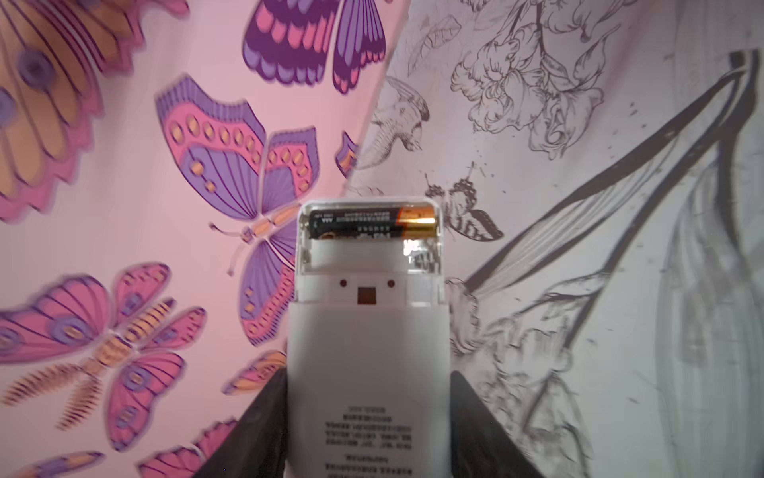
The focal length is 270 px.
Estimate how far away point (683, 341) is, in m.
0.137
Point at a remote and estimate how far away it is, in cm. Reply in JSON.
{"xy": [368, 339], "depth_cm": 8.4}
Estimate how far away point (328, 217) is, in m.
0.094
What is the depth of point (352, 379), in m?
0.083
